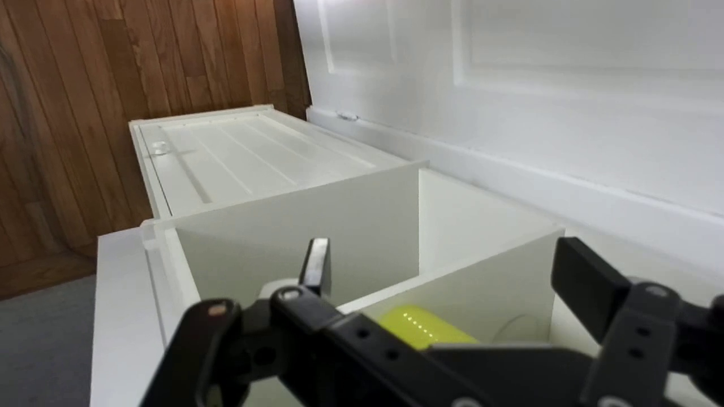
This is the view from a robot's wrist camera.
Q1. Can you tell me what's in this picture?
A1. A black robotic gripper is in front of white furniture with open compartments, one holding a bright yellow-green item, with a wood-plank surface and a grey area off to the left.

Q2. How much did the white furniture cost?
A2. I can't tell its price from the photo.

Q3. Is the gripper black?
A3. Yes, the gripper is mostly black.

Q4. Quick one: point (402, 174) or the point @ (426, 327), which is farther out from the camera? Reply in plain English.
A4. When the point @ (426, 327) and point (402, 174) are compared by camera distance, the farther is point (402, 174).

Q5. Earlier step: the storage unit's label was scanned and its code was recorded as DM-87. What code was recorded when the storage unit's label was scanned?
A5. DM-87

